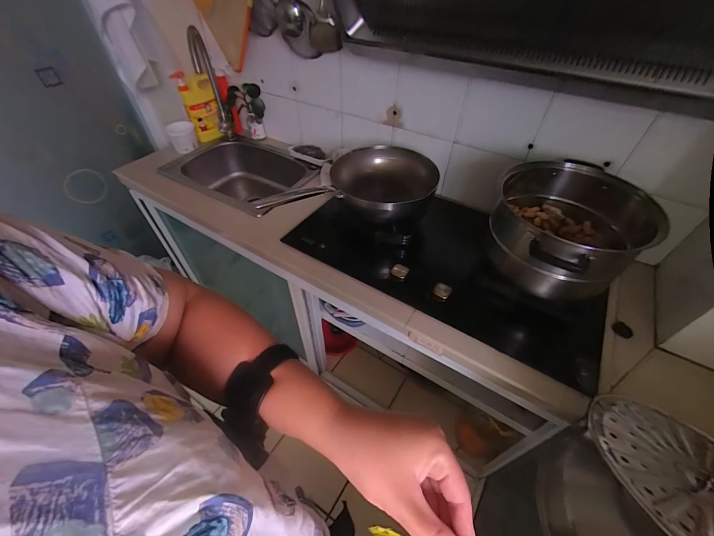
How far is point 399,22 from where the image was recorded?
60.8 cm

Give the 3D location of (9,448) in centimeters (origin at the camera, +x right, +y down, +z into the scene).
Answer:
(-13.7, 7.1, 12.0)

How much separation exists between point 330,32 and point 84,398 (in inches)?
38.72

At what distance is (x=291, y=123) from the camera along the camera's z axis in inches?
46.44

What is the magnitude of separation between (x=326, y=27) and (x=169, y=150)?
0.836 metres

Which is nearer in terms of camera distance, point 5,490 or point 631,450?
point 5,490

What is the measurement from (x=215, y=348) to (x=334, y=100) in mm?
980

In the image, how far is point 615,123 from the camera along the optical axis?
72.5cm

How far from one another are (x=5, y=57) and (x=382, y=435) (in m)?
1.440

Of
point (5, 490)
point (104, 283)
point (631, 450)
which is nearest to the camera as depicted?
point (5, 490)

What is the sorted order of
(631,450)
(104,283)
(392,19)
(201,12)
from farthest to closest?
(201,12)
(392,19)
(631,450)
(104,283)

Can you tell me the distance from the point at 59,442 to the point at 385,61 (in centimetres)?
88.7

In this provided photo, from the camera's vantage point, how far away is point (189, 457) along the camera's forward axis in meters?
0.162

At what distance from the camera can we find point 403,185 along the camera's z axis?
914 millimetres

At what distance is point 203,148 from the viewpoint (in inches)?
46.75

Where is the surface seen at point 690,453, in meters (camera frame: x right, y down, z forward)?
(0.490, 0.273, 0.448)

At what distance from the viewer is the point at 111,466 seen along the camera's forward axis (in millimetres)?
139

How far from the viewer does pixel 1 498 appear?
0.110m

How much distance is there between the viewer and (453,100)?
0.823 meters

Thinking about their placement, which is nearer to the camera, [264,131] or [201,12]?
[201,12]

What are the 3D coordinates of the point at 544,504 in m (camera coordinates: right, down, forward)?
(0.310, 0.392, 0.505)

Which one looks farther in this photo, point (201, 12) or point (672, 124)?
point (201, 12)

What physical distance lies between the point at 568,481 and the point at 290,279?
0.728m
